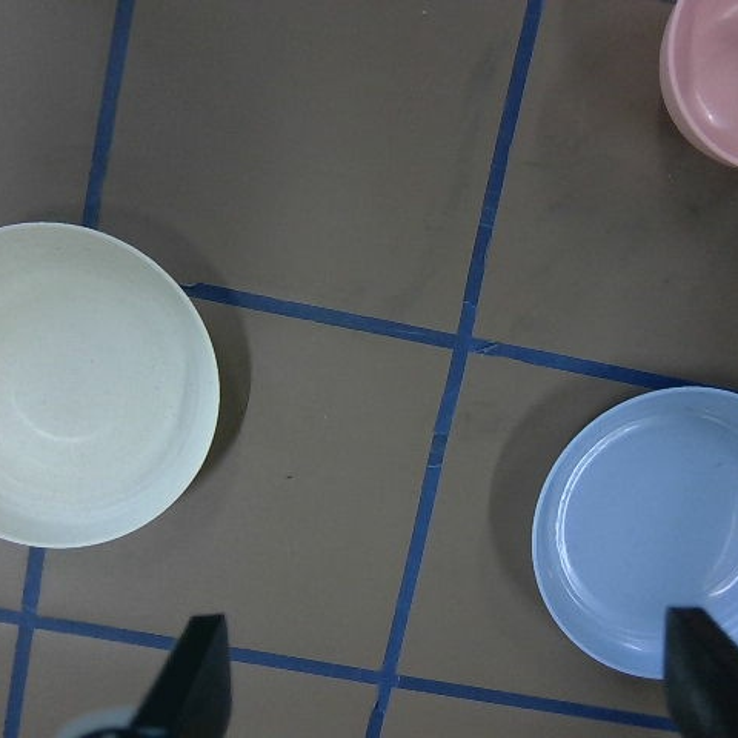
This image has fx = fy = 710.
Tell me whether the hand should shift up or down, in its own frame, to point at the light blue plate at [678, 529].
You'd move down.
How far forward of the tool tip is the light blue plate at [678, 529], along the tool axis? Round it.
It's 32cm.
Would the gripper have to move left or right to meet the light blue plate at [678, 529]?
Looks like right.
